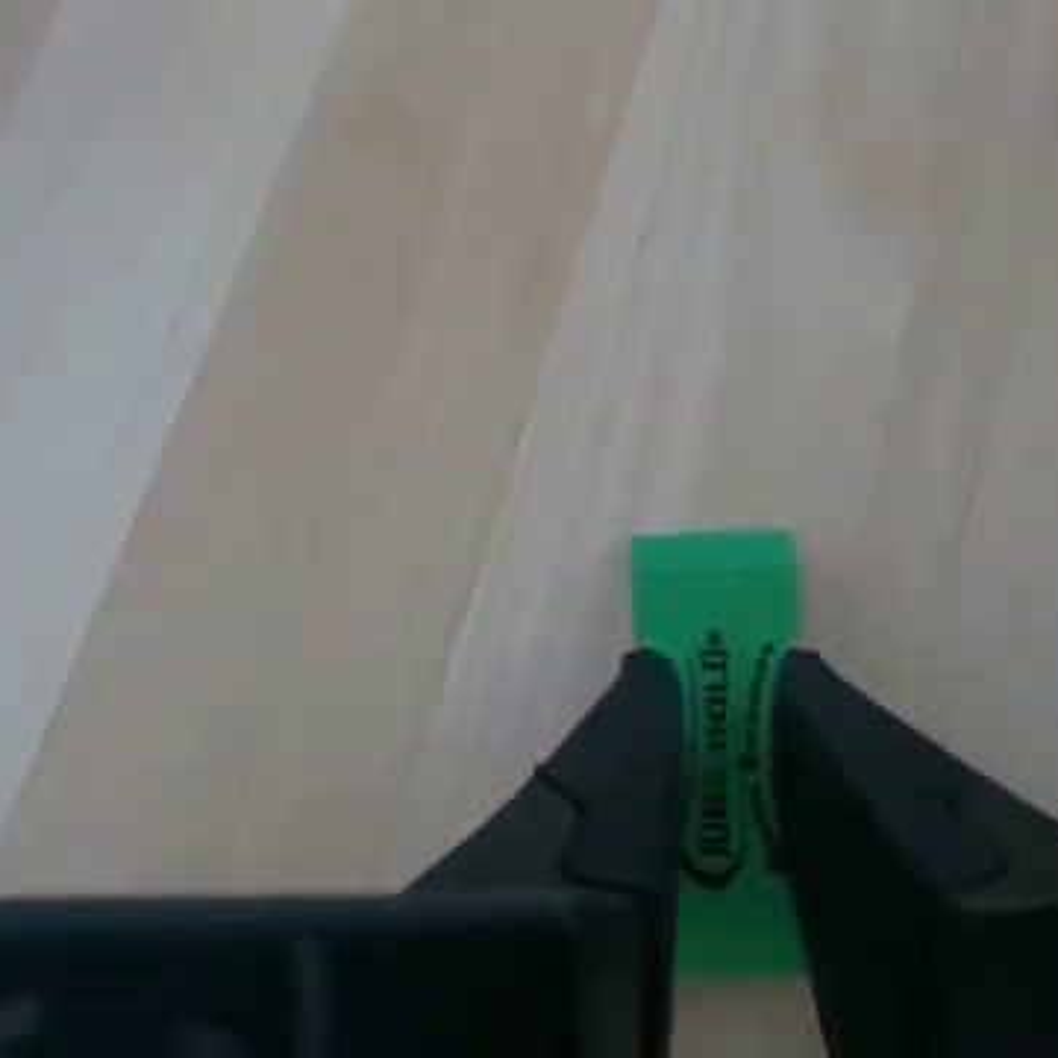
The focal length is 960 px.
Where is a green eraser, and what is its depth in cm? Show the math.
Position in the image: (715, 636)
Edge pixels: (713, 532), (731, 978)
Apparent size = sqrt((731 - 713)**2 + (978 - 532)**2) = 446 px
Physical size ~ 4.7 cm
Distance = focal length * physical size / apparent size = 960 * 4.7 / 446 = 10.1 cm
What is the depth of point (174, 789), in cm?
10.7
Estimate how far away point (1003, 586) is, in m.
0.11
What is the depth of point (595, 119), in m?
0.13
